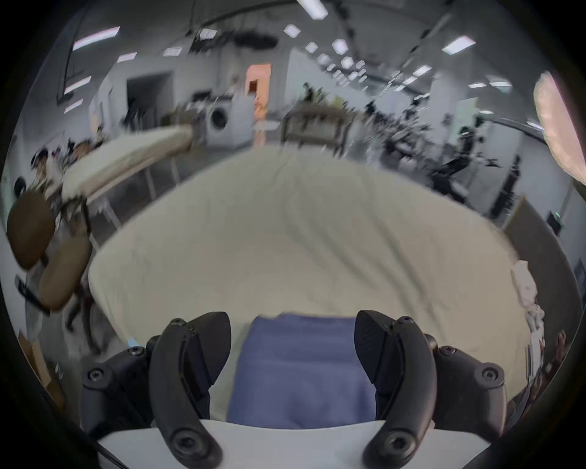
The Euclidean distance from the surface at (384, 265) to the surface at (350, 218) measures 184 mm.
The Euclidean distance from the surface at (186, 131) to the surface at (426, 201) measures 1775 mm.
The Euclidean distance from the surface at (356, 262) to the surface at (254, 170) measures 579 mm.
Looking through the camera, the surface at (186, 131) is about 1114 mm away.
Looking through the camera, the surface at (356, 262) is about 387 mm away.
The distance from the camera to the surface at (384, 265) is 382 mm.
